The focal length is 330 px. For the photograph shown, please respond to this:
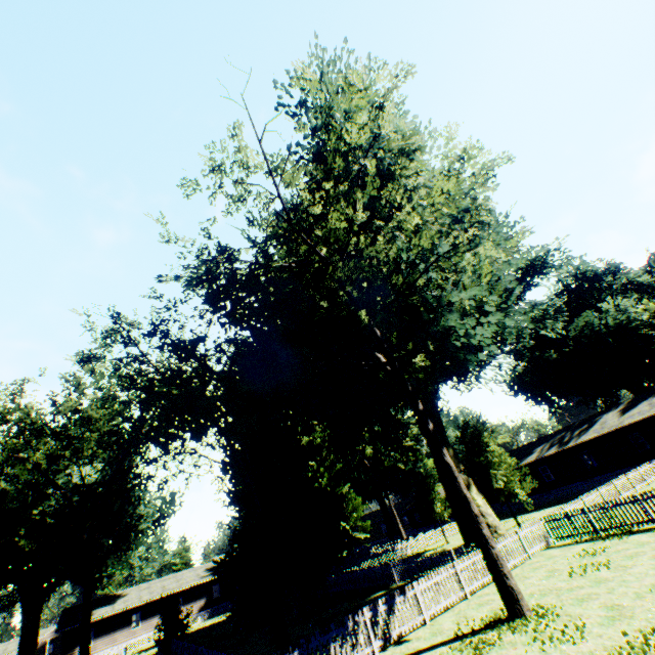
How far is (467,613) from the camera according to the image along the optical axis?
39.5ft

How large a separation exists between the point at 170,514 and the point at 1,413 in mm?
28464

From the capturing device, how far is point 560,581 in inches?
467

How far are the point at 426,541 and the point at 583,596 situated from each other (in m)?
35.9

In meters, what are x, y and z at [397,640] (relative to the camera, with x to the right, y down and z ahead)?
(2.55, 11.35, 11.89)

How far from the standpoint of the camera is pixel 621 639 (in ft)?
23.5

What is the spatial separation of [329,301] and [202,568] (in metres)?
55.6

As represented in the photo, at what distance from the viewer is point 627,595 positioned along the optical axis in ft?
29.7

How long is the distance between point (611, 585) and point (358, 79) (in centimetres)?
1899

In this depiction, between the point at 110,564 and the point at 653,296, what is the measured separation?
279ft

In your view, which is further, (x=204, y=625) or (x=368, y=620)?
(x=204, y=625)

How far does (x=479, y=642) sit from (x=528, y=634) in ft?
4.66

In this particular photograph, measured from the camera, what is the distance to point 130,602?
42.8 meters

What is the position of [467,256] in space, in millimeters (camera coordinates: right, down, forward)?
(9351, -4761, 21922)

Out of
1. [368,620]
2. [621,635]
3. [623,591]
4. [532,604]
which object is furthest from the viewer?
[368,620]

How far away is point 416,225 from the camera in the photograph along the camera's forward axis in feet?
46.8

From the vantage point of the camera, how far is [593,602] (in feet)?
30.8

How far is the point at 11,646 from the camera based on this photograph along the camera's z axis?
229 feet

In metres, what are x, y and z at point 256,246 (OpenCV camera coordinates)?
(-2.89, -3.31, 13.32)

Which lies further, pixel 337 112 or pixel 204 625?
pixel 204 625

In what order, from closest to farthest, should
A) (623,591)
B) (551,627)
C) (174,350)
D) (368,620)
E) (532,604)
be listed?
(551,627)
(623,591)
(532,604)
(368,620)
(174,350)

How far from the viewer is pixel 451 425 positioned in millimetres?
71938

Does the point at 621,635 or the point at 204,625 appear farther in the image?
the point at 204,625
